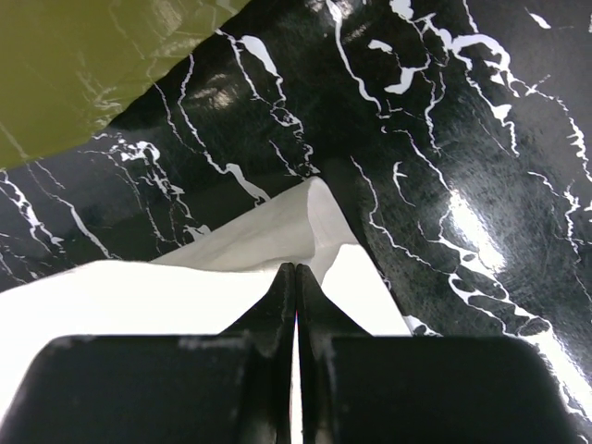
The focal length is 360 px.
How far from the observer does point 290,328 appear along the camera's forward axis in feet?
0.283

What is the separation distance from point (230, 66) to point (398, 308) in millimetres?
181

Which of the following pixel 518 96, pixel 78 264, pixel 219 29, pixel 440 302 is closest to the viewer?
pixel 518 96

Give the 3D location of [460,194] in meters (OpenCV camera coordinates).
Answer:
(0.088, -0.017, 0.198)

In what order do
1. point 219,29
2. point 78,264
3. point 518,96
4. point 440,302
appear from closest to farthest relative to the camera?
1. point 518,96
2. point 219,29
3. point 440,302
4. point 78,264

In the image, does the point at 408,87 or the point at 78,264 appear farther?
the point at 78,264

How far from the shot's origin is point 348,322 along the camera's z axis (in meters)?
0.087

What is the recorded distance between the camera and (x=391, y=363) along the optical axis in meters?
0.033

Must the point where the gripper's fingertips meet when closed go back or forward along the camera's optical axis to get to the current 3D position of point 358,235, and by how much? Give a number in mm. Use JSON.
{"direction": "forward", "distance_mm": 75}

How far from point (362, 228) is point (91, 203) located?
20.3 cm

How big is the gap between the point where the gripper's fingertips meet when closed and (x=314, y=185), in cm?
7.6

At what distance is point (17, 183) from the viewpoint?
28.5cm

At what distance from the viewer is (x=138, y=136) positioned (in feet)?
0.778

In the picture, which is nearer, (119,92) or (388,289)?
(119,92)

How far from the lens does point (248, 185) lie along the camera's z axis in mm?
230

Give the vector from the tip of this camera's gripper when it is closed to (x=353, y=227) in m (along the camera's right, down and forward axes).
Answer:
(0.035, -0.019, 0.074)

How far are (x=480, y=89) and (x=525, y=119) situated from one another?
2.7 cm

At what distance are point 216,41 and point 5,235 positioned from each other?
0.266 m

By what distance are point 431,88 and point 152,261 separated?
0.226m

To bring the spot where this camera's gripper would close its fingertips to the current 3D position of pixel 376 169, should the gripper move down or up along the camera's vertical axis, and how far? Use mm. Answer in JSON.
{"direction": "up", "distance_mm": 51}

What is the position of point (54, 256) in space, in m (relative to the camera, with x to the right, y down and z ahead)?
(-0.211, 0.026, 0.308)

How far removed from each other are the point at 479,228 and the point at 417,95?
3.19 inches

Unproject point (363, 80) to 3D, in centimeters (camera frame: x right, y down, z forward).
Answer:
(3.3, -7.6, 18.7)

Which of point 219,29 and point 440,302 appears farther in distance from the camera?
point 440,302

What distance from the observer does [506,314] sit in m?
0.219

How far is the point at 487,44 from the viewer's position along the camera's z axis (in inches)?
6.56

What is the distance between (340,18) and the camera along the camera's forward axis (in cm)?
17.8
